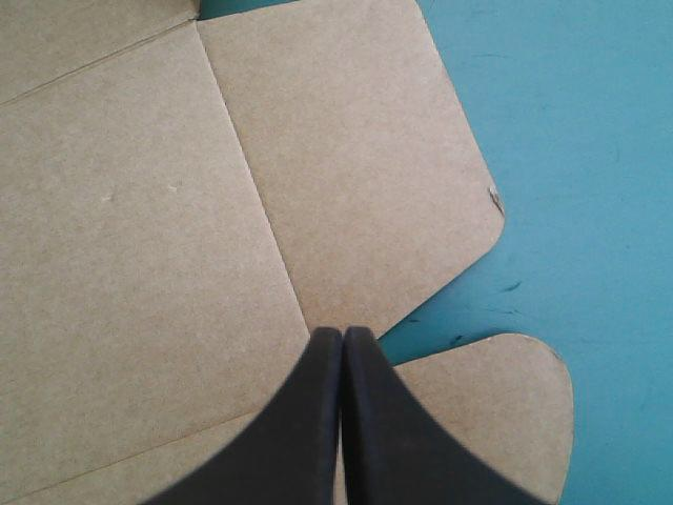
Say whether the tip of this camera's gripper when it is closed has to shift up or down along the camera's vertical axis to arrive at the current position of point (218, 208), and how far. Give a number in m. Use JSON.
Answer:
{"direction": "up", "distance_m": 0.041}

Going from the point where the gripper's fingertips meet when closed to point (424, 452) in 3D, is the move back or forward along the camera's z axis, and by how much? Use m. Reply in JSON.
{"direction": "back", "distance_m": 0.051}

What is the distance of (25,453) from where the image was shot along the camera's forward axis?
23.3 centimetres

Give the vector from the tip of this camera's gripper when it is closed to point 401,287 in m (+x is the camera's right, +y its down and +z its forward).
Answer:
(0.027, -0.007, 0.100)

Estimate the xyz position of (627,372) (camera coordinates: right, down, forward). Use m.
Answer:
(0.115, 0.057, 0.207)

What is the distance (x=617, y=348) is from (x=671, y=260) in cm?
4.2

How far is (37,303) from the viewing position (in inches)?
9.60

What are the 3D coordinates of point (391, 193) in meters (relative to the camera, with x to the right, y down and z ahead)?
(0.025, -0.015, 0.227)

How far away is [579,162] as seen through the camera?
220 millimetres

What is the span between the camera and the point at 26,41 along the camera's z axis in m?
0.266

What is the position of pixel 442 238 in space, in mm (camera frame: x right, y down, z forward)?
(46, 4, 222)

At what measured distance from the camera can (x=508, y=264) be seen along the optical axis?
0.720 feet

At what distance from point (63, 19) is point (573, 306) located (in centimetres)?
27.5

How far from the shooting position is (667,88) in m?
0.219

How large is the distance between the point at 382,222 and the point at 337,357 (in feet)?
0.424

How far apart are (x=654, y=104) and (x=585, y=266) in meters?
0.074

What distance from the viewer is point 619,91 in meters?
0.221

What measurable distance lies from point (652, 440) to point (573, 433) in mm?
29

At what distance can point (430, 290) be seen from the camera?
0.220m

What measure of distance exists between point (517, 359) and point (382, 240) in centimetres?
7.3

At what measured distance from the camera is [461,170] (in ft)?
0.738

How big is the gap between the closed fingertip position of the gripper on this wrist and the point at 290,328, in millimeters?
105
